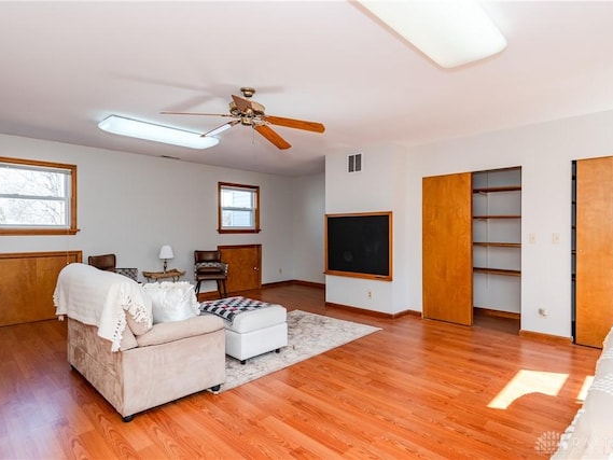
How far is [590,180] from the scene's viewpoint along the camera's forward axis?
3725mm

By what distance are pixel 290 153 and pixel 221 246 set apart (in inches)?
95.6

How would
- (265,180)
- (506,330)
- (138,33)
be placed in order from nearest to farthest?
(138,33), (506,330), (265,180)

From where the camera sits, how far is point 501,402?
102 inches

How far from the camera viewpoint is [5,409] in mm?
2527

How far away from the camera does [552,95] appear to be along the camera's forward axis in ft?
10.5

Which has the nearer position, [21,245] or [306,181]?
[21,245]

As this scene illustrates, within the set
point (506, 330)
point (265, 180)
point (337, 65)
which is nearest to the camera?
point (337, 65)

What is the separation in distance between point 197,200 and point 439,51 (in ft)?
17.3

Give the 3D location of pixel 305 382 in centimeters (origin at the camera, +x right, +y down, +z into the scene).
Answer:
(-1, 128, 296)

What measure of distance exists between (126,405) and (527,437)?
2.52 m

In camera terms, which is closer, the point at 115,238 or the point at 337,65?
the point at 337,65

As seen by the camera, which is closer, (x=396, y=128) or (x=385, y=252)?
(x=396, y=128)

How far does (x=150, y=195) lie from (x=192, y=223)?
2.89ft

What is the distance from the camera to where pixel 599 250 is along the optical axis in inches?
145

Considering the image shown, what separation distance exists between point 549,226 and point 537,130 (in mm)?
1120

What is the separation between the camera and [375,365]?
3.33 m

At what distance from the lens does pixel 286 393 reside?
2765 mm

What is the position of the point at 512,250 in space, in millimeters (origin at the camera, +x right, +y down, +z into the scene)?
(2869, 286, 4910)

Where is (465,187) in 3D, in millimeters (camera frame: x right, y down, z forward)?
(2097, -552, 4638)

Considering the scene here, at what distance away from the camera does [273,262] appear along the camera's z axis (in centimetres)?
782

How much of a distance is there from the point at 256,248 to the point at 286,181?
5.63 feet

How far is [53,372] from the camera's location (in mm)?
3191
